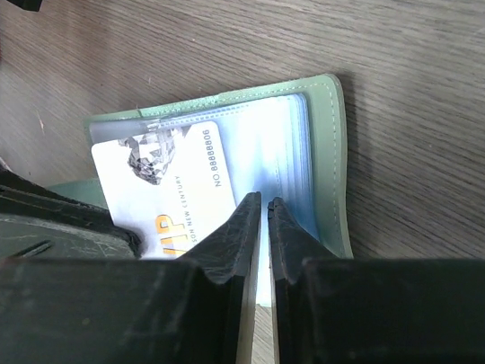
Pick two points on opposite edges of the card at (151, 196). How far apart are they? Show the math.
Actual span ≈ 5.5 cm
Edges: (107, 206), (229, 179)
Span in the image = √((229 − 107)² + (206 − 179)²) = 125 px
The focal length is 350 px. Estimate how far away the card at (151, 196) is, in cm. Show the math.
Depth = focal length × actual span ÷ span in the image = 350 × 5.5 ÷ 125 = 15.4 cm
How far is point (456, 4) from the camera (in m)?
0.100
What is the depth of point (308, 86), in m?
0.132
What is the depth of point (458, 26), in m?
0.100
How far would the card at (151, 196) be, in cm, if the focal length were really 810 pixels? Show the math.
Depth = focal length × actual span ÷ span in the image = 810 × 5.5 ÷ 125 = 35.6 cm
